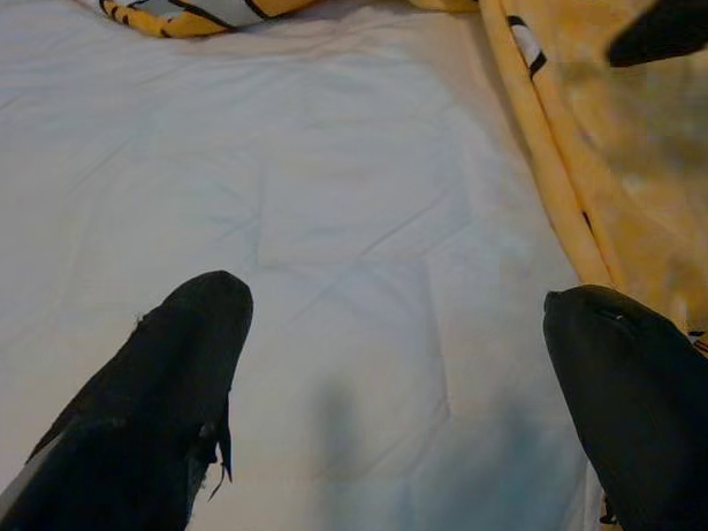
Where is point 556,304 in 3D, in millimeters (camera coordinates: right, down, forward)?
(42, 8, 98)

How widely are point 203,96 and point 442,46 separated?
18.1 centimetres

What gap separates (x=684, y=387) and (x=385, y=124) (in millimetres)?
268

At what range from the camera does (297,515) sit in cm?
19.9

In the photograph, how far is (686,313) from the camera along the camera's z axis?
0.236 m

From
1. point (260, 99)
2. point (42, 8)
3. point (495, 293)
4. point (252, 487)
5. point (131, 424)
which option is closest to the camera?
point (131, 424)

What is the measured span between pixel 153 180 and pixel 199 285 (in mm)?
250

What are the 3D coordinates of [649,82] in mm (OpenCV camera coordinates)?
(176, -109, 278)

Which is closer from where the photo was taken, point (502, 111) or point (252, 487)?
point (252, 487)

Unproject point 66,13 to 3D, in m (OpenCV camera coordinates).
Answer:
(-0.277, -0.243, 0.452)

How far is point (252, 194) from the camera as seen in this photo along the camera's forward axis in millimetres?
295

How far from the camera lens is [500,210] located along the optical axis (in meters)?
0.266

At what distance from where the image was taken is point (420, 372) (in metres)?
0.225

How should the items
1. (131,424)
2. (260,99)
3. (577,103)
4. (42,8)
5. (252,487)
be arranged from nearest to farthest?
(131,424)
(252,487)
(577,103)
(260,99)
(42,8)

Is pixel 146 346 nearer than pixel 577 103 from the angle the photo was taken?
Yes

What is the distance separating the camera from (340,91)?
1.093 feet

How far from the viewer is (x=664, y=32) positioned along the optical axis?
0.199 meters

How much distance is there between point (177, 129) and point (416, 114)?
169 millimetres

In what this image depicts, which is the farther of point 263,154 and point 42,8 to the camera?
point 42,8

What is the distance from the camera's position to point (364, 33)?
363 millimetres

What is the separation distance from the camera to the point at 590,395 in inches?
3.32

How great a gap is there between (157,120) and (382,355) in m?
0.248

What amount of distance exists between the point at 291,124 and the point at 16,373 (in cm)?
21.8
